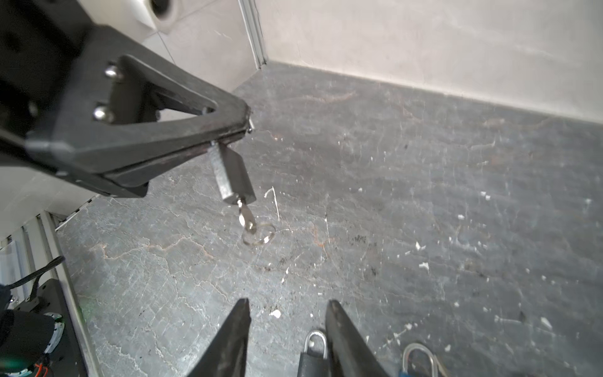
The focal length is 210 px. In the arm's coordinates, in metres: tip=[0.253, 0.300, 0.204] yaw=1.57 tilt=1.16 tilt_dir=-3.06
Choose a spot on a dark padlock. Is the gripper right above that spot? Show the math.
Dark padlock: pixel (312, 364)
Going straight down, the gripper lands at: (317, 347)
Error right in the picture ≈ -0.006 m
Error up in the picture ≈ -0.015 m
Picture right, in the arm's axes = (cos(yaw), sin(yaw)) = (cos(1.57), sin(1.57)) = (0.001, 1.000)
Picture up, in the arm's axes = (-sin(yaw), cos(yaw)) = (-1.000, 0.001)
Move = error right · picture right + error up · picture up = -0.006 · (0.001, 1.000) + (-0.015) · (-1.000, 0.001) = (0.015, -0.006) m
Goal = tip + move = (0.253, 0.300) + (0.015, -0.006) = (0.268, 0.294) m
Length of the move = √(0.015² + (-0.006)²) = 0.016 m
Lined up (within 0.02 m)? 0.016 < 0.02, so yes
